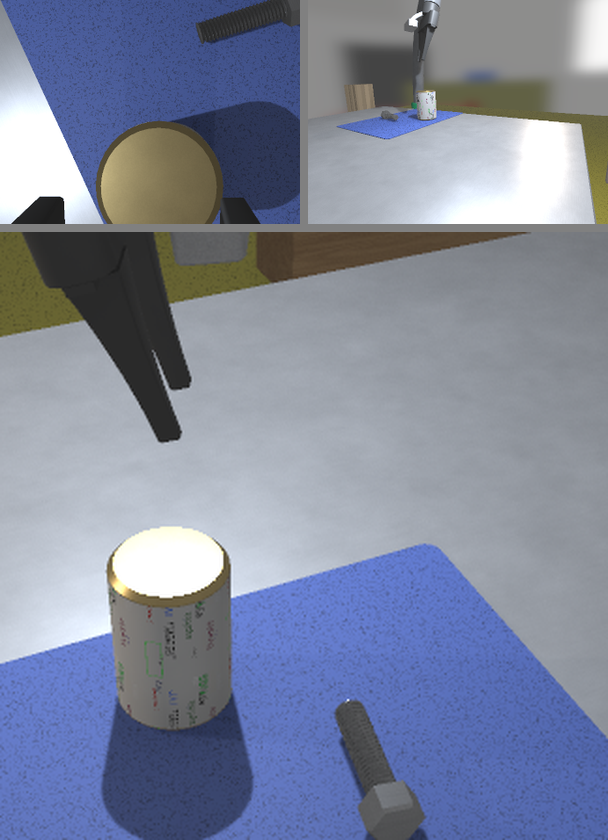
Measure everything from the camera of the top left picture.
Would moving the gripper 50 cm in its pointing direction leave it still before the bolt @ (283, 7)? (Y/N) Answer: N.
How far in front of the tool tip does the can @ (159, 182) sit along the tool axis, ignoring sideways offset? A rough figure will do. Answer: 0.10 m more.
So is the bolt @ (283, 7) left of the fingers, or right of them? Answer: My answer: right.
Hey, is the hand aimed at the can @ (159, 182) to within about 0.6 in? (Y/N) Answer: N.
